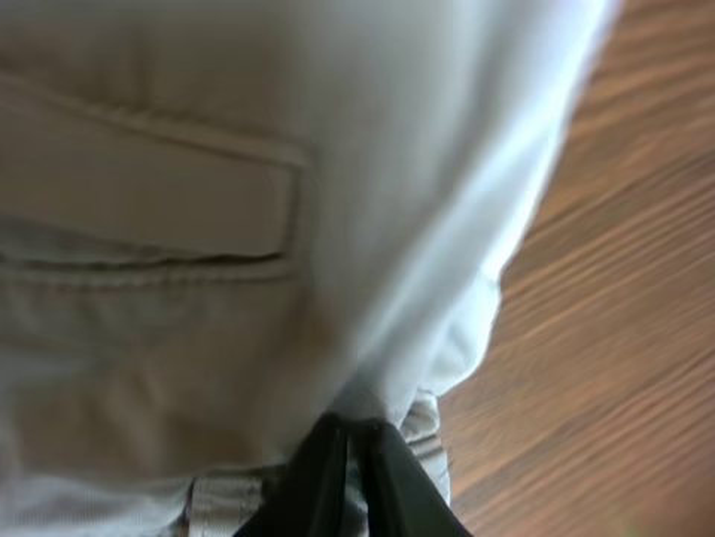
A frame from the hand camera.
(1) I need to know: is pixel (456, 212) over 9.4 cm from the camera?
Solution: yes
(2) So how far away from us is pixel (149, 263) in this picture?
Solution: 11.1 cm
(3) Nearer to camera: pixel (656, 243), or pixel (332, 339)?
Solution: pixel (332, 339)
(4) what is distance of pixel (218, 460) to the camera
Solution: 12.2 cm
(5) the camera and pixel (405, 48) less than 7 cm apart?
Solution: no
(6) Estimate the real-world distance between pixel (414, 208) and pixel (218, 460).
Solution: 8.1 cm
